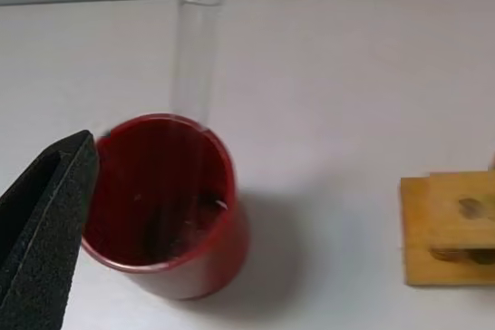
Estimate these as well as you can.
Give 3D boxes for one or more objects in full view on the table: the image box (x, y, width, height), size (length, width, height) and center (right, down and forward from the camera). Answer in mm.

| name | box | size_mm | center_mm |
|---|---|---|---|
| red cup | [82, 113, 167, 186] | [84, 78, 94] | [-40, 32, 326] |

